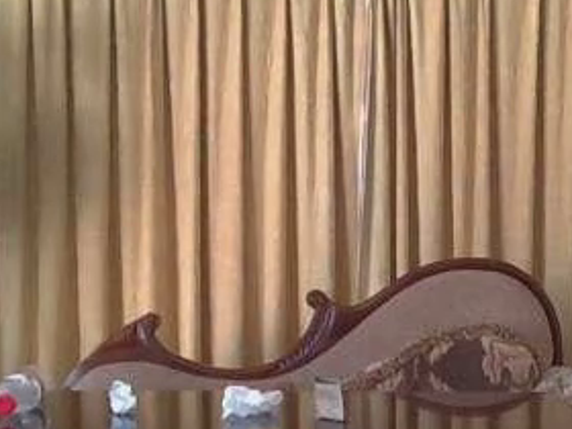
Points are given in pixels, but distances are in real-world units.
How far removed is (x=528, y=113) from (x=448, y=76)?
0.35m

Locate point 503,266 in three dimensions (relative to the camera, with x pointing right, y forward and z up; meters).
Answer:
(0.725, 2.613, -0.171)

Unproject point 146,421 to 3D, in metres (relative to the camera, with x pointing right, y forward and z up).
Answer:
(-0.209, 1.199, -0.312)

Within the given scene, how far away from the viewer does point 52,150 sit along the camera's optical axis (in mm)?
3347

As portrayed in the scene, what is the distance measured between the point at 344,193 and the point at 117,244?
0.94 m

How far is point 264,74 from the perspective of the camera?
3285 millimetres

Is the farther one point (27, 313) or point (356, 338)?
point (27, 313)

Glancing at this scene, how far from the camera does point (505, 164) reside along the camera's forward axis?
10.481 ft

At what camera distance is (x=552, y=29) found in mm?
3211

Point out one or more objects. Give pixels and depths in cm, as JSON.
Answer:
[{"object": "bottle", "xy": [17, 393], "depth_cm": 127.3}]

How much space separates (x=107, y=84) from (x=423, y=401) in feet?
7.77

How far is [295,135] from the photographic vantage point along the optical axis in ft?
10.72

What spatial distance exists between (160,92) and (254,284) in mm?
841

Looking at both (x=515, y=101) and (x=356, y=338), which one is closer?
(x=356, y=338)

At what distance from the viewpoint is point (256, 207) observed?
10.701 ft

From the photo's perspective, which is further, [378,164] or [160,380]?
[378,164]

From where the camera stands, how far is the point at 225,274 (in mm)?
3209

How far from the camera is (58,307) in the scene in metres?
3.31
